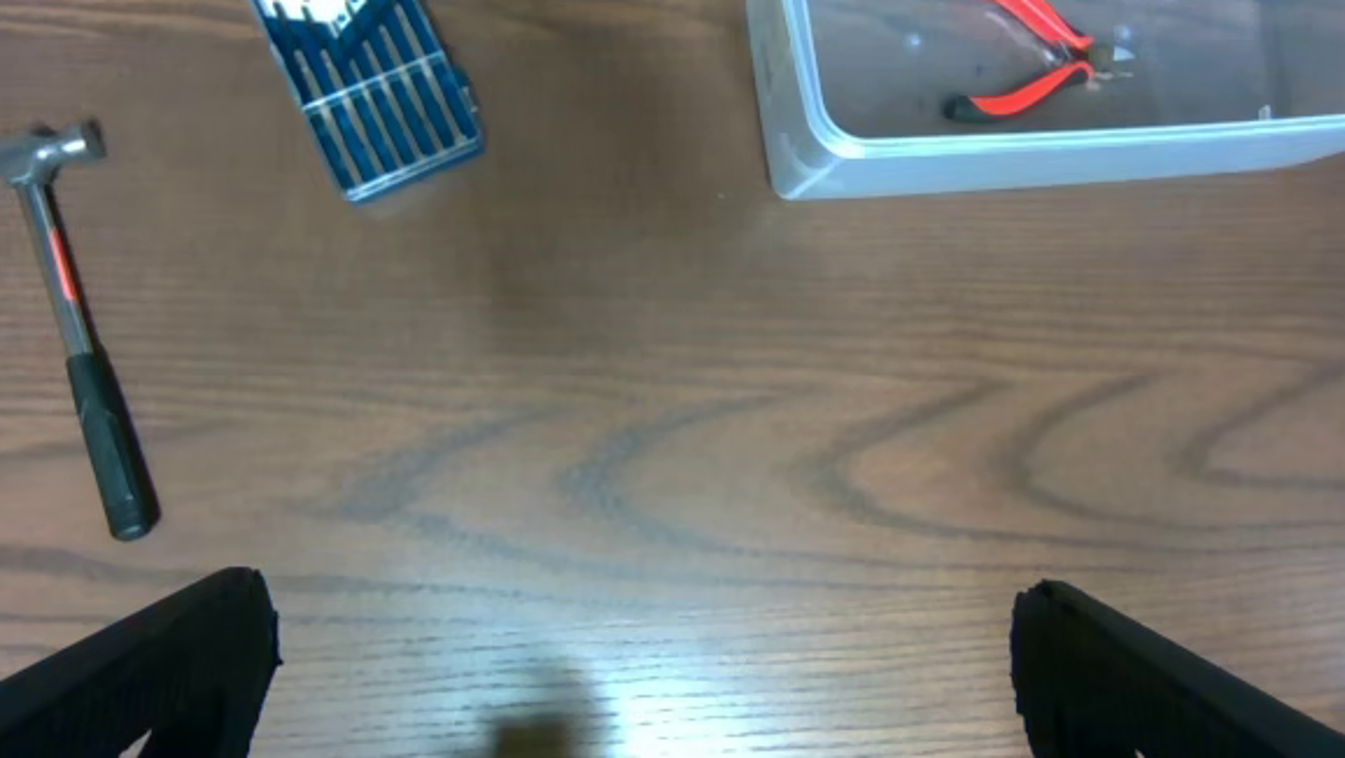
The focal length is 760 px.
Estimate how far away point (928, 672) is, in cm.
35.3
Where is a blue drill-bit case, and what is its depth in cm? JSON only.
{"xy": [378, 82], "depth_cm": 34.6}
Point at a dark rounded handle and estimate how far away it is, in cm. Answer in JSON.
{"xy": [131, 507], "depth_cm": 31.7}
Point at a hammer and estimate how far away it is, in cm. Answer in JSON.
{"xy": [22, 159], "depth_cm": 33.0}
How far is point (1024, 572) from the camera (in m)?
0.364
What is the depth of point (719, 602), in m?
0.346
